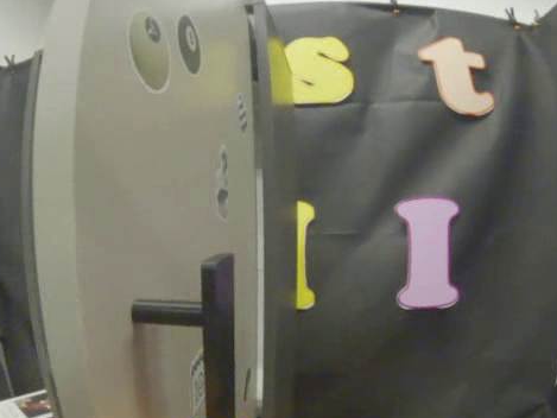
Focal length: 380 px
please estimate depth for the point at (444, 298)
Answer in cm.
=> around 86.5 centimetres
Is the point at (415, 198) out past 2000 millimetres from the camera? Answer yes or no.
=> no
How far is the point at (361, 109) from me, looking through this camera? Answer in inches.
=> around 37.5 inches
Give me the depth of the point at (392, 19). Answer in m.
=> around 0.961 metres
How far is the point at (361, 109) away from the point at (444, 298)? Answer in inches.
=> around 22.7 inches
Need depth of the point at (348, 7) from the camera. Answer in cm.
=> around 98.8 centimetres
